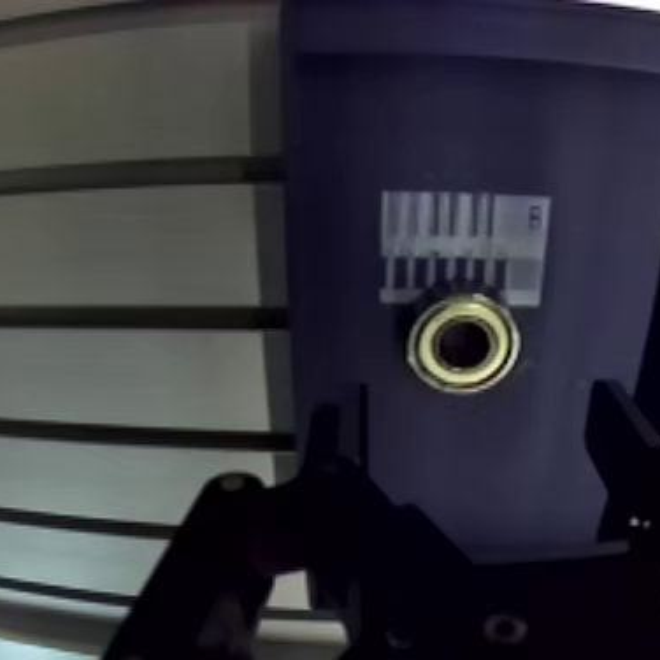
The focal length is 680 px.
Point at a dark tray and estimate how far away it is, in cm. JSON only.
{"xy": [323, 174], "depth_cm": 19.0}
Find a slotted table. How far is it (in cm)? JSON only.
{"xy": [27, 246], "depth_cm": 20.9}
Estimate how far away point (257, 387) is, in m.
0.232
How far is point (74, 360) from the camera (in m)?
0.229
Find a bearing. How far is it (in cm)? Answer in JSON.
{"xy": [462, 346], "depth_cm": 20.9}
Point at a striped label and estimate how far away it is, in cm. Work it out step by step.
Position in the image: (466, 246)
Edge pixels: (379, 247), (544, 251)
Size in the image = √((544 - 379)² + (251 - 247)²) = 165 px
True size ≈ 5.1 cm
Distance = focal length × true size / size in the image = 680 × 5.1 / 165 = 21.0 cm
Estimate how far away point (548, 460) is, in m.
0.237
